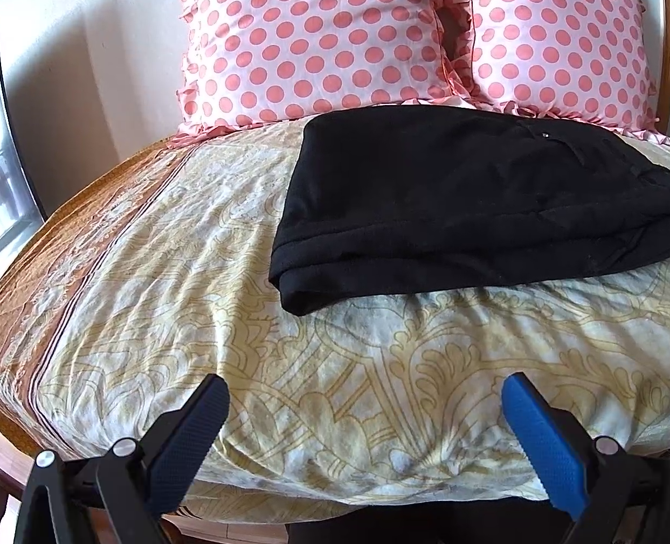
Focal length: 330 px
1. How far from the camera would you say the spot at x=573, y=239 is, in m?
0.138 m
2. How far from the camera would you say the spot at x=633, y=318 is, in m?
0.118 m
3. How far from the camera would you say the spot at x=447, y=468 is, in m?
0.105 m
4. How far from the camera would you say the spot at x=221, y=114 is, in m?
0.496 m
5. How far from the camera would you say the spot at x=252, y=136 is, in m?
0.454 m
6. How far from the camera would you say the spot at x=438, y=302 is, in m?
0.150 m
